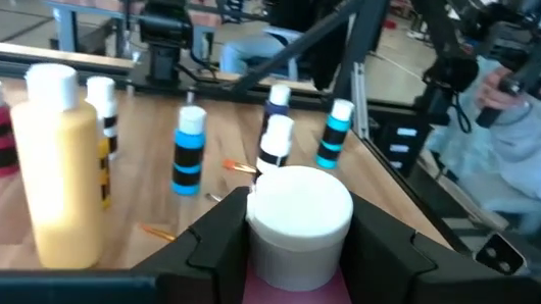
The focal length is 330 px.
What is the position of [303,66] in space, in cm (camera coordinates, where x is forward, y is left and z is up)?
(223.8, -22.2, 57.5)

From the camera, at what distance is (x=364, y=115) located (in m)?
0.648

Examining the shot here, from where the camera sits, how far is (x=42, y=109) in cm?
20.5

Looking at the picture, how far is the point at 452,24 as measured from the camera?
0.736 metres

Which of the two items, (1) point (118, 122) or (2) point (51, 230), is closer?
(2) point (51, 230)

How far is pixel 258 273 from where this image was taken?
87 millimetres

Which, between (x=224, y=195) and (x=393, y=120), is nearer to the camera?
(x=224, y=195)

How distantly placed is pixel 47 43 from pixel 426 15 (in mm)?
3748

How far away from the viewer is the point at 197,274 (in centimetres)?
5.5

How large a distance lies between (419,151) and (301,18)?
1483 millimetres

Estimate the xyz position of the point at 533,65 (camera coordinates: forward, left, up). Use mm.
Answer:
(519, -408, 134)

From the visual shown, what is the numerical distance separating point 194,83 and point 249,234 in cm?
59.7

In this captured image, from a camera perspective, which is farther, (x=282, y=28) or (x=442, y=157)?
(x=442, y=157)

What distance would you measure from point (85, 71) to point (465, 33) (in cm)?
74.1

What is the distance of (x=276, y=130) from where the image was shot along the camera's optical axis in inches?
14.53

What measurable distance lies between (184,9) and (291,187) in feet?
1.831

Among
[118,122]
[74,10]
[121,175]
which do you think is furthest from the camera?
[74,10]

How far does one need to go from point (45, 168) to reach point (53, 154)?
0.014m

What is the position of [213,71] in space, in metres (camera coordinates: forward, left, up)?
(0.689, 0.119, 0.168)

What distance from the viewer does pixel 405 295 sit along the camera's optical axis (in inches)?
2.43

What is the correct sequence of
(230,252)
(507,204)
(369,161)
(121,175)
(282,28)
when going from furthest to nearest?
(282,28)
(507,204)
(369,161)
(121,175)
(230,252)

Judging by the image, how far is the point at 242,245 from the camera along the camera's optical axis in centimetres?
8.4

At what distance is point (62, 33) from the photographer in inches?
56.91
